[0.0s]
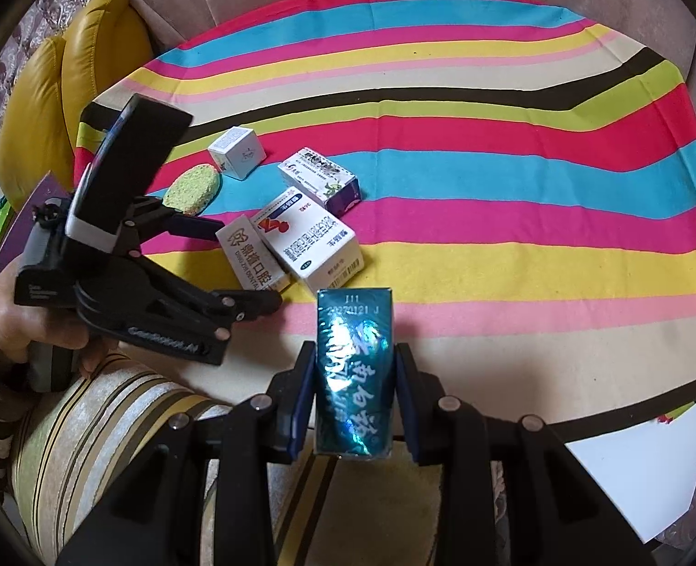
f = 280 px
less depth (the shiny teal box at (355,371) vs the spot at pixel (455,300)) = shiny teal box at (355,371)
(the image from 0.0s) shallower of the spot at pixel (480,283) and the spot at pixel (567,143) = spot at pixel (480,283)
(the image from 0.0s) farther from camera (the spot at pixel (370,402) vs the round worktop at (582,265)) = round worktop at (582,265)
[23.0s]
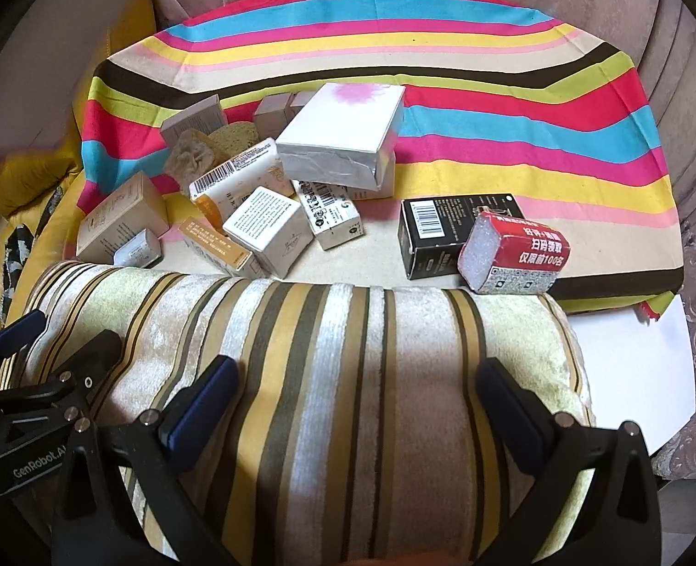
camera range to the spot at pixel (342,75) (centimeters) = 33.7
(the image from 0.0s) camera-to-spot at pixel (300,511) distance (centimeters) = 9.1
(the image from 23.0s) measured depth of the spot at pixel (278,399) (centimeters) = 9.7
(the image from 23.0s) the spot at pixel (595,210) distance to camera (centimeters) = 20.2
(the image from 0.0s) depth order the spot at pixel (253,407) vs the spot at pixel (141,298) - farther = spot at pixel (141,298)
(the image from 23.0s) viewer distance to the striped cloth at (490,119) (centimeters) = 26.8
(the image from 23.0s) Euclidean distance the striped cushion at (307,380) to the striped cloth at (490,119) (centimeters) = 34.4
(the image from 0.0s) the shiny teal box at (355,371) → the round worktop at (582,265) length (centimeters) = 18.7
